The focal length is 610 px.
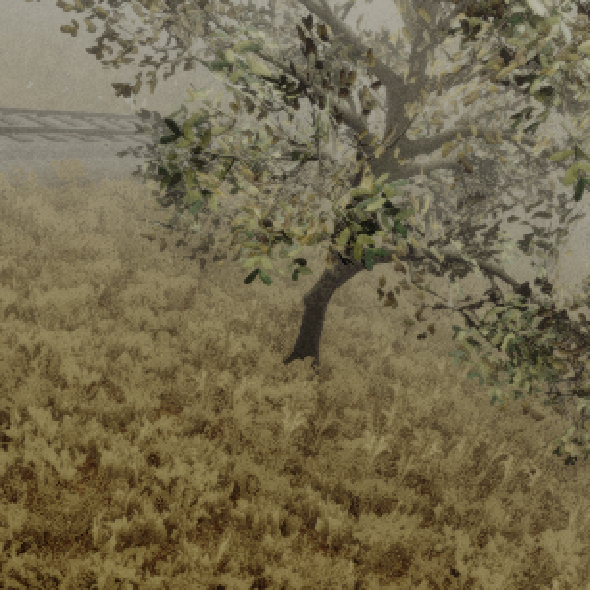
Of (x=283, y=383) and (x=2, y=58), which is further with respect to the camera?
(x=2, y=58)

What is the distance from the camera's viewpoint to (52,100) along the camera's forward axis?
21202 mm

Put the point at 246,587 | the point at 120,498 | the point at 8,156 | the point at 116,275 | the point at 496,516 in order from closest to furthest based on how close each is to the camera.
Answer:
the point at 246,587 → the point at 120,498 → the point at 496,516 → the point at 116,275 → the point at 8,156

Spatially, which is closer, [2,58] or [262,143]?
[262,143]

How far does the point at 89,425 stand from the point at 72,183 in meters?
8.16

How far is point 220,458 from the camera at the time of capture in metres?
6.58

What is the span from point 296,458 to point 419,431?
1.84 metres

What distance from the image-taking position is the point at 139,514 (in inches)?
228

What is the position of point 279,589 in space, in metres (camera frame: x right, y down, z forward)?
(-0.11, 2.54, 5.13)

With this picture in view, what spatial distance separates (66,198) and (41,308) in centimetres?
539

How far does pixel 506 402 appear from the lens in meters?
7.36

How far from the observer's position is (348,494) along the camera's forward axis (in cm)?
661

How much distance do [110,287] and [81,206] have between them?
307 centimetres

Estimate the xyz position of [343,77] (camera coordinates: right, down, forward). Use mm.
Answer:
(358, -1439, 4307)

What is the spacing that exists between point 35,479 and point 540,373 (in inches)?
216

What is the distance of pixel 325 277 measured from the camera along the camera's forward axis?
8.83 meters

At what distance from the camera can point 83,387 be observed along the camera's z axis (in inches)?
306

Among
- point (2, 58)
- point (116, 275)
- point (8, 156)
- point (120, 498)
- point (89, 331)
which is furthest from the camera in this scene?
point (2, 58)

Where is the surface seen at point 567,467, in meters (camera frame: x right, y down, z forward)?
(4.05, 2.57, 8.41)

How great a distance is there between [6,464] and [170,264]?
5721 millimetres

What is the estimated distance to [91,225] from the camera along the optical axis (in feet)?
40.0

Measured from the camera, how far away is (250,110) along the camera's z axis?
5.60 meters
